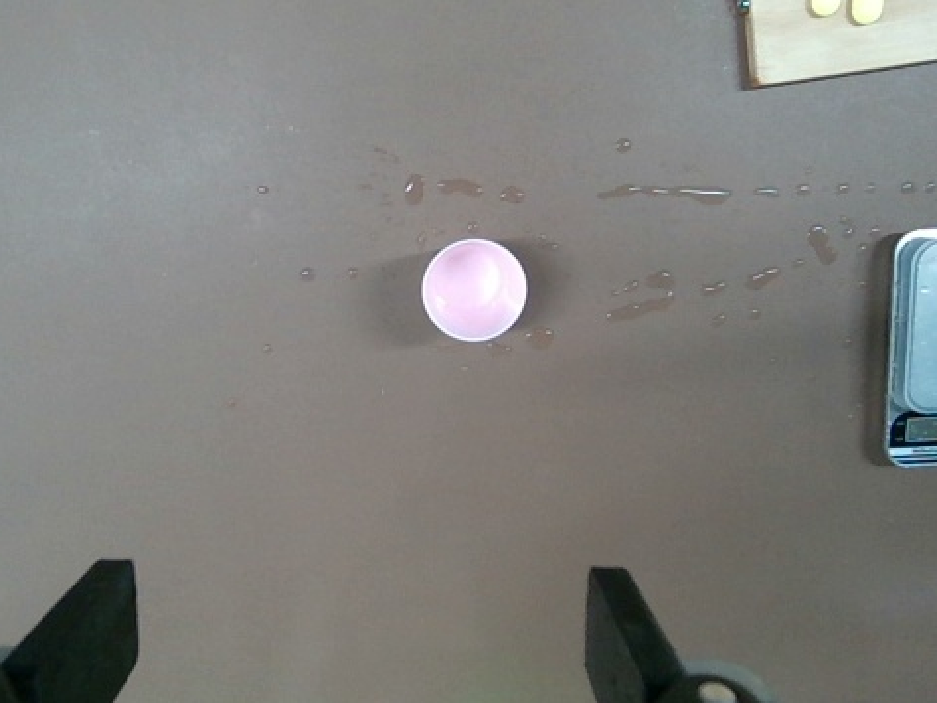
### Width of the pink cup please. (Unit: cm)
7.8 cm

